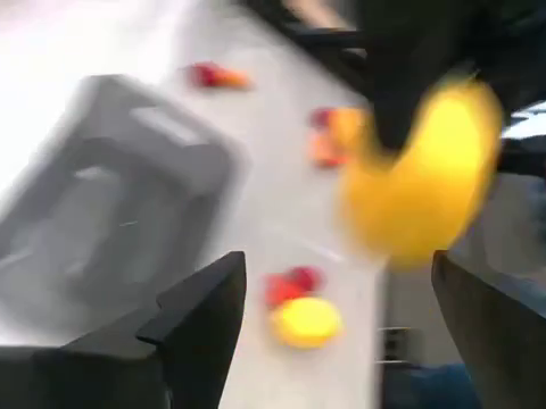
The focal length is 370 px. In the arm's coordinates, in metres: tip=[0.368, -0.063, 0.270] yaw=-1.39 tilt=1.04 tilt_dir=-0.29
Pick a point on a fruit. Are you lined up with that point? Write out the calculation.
Fruit: at (421, 170)
Where the gripper would land if lowered straight down: (112, 366)
Gap right in the picture ≈ 0.023 m
Gap up in the picture ≈ 0.036 m
Picture right, in the arm's axes = (cos(yaw), sin(yaw)) = (cos(-1.39), sin(-1.39)) = (0.180, -0.984)
Picture up, in the arm's axes = (-sin(yaw), cos(yaw)) = (0.984, 0.180)
Move = gap right * picture right + gap up * picture up = 0.023 * (0.180, -0.984) + 0.036 * (0.984, 0.180) = (0.040, -0.016) m
New position = tip + move = (0.368, -0.063) + (0.040, -0.016) = (0.408, -0.079) m
Length of the move = sqrt(0.040^2 + (-0.016)^2) = 0.043 m
Lined up (within 0.02 m)? 0.043 >= 0.02, so no
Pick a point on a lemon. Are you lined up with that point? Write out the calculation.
Lemon: at (306, 324)
Where the gripper would land if lowered straight down: (112, 366)
Gap right in the picture ≈ 0.160 m
Gap up in the picture ≈ 0.047 m
Picture right, in the arm's axes = (cos(yaw), sin(yaw)) = (cos(-1.39), sin(-1.39)) = (0.180, -0.984)
Picture up, in the arm's axes = (-sin(yaw), cos(yaw)) = (0.984, 0.180)
Move = gap right * picture right + gap up * picture up = 0.160 * (0.180, -0.984) + 0.047 * (0.984, 0.180) = (0.075, -0.149) m
New position = tip + move = (0.368, -0.063) + (0.075, -0.149) = (0.443, -0.212) m
Length of the move = sqrt(0.075^2 + (-0.149)^2) = 0.167 m
Lined up (within 0.02 m)? 0.167 >= 0.02, so no
